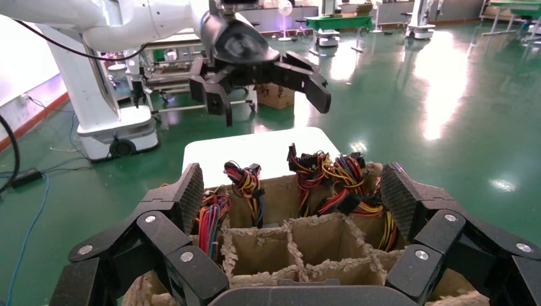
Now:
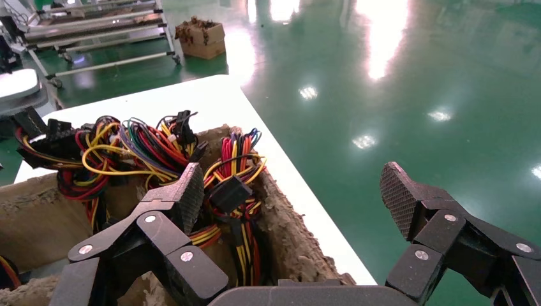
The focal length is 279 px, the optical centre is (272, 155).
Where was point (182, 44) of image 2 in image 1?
[258, 94]
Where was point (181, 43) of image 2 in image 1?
[257, 94]
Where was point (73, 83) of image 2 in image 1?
[167, 118]
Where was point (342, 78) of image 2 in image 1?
[401, 137]
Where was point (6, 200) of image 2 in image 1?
[270, 185]
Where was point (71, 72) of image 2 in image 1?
[168, 110]
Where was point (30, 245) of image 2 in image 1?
[265, 211]
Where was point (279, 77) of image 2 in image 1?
[341, 130]
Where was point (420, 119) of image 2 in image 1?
[479, 183]
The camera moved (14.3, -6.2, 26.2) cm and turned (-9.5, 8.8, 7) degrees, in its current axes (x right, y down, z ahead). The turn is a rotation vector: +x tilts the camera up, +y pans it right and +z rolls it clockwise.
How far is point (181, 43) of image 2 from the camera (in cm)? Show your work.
Same point in image 1: (257, 94)
Lens distortion: small
Without the rotation = (257, 94) rotated by (9.5, -8.8, -7) degrees = (200, 46)
Disparity in x = 200 - 181 = 19 px
Pixels from centre = 200 - 272 = -72 px
Depth = (focal length × move right - pixels from centre × move ahead) / disparity = (279 × 14.3 - (-72) × 26.2) / 19 = (3989.7 - (-1886.4)) / 19 = 5876.1 / 19 = 309.3 cm
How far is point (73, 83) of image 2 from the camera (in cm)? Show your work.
Same point in image 1: (167, 118)
Lens distortion: small
Without the rotation = (167, 118) rotated by (9.5, -8.8, -7) degrees = (103, 82)
Disparity in x = 103 - 73 = 30 px
Pixels from centre = 103 - 272 = -169 px
Depth = (focal length × move right - pixels from centre × move ahead) / disparity = (279 × 14.3 - (-169) × 26.2) / 30 = (3989.7 - (-4427.8)) / 30 = 8417.5 / 30 = 280.6 cm
